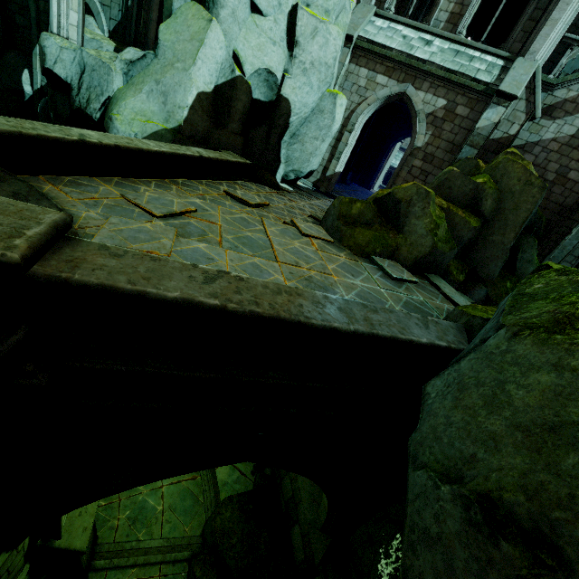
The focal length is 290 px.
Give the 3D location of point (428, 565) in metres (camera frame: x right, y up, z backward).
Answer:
(0.91, -1.81, -1.90)

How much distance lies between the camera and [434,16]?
462 inches

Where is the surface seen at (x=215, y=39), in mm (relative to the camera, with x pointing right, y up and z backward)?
(-2179, 7392, -8555)

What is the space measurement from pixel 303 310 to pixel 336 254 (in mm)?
4357

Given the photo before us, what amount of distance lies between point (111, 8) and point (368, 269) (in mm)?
15132

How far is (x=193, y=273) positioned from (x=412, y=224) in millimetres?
7406

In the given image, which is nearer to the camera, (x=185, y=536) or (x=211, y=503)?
(x=185, y=536)

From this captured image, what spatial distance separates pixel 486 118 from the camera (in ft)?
37.0

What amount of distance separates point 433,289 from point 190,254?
671 cm

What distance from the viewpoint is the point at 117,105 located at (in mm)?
9094

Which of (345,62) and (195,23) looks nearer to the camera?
(195,23)

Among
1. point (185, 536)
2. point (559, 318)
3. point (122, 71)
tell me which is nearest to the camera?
point (559, 318)

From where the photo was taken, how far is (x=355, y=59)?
12758mm

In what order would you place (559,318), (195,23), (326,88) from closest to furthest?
1. (559,318)
2. (195,23)
3. (326,88)

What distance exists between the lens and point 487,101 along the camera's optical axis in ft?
37.2

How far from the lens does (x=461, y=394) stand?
2.57m

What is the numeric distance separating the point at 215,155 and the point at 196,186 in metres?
1.61

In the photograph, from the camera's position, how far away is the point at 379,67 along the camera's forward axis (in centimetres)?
1248

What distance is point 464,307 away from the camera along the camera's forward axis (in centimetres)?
567

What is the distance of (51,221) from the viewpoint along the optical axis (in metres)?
2.62

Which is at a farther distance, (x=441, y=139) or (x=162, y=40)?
(x=441, y=139)

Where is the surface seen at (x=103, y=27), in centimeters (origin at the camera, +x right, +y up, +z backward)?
(-787, 1109, -1226)

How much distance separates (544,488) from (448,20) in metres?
16.4
